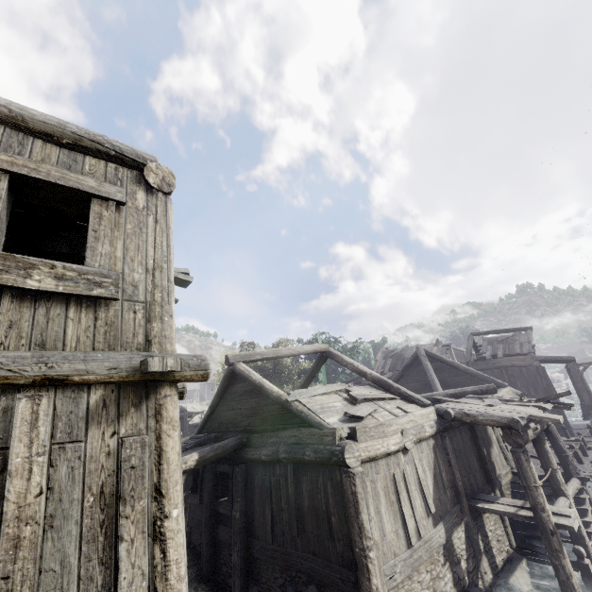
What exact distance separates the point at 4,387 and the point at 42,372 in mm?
266

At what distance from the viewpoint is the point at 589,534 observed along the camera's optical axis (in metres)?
9.56

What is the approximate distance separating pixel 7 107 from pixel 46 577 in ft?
14.6

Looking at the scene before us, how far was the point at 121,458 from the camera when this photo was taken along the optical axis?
8.89 ft

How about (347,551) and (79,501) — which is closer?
(79,501)

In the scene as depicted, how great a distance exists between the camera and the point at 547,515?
803 cm

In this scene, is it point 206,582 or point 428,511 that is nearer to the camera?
point 428,511

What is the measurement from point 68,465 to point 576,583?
11.7 meters

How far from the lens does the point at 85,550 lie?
7.85 feet

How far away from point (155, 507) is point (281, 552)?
740cm

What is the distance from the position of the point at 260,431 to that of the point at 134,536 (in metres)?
7.94

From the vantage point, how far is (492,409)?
9.90 m

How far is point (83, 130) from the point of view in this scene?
3737mm

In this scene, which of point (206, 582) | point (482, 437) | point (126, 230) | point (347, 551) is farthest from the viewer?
point (482, 437)

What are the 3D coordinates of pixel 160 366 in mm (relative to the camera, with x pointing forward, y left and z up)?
(2823, 1257, -664)

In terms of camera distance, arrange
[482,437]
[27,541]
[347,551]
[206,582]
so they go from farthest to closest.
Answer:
1. [482,437]
2. [206,582]
3. [347,551]
4. [27,541]

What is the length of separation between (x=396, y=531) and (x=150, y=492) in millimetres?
7123

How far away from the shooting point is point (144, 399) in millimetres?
2998

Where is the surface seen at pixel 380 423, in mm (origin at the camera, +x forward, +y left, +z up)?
(8451, -2365, -3594)

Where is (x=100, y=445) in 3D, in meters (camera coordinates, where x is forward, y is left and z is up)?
(2.68, 1.73, -1.32)

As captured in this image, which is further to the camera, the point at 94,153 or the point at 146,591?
the point at 94,153

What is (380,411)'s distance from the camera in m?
9.53

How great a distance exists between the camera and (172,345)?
3.39 meters
